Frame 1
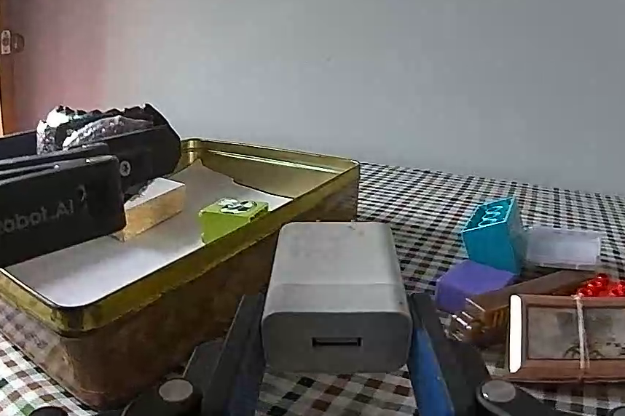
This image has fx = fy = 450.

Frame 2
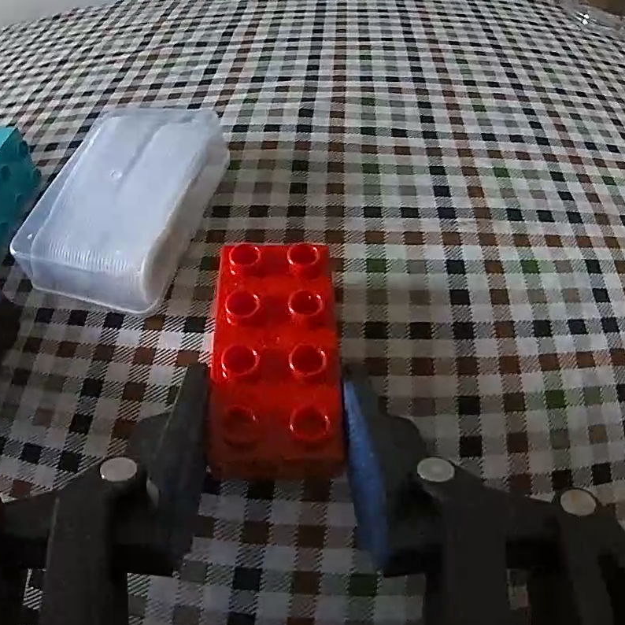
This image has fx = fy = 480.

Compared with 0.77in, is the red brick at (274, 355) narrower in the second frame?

No.

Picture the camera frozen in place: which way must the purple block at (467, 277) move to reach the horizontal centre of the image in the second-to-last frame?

Left.

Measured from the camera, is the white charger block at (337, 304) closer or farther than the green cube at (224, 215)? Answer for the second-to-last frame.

Closer.

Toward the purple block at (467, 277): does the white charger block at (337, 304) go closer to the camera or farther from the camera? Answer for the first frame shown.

Farther.

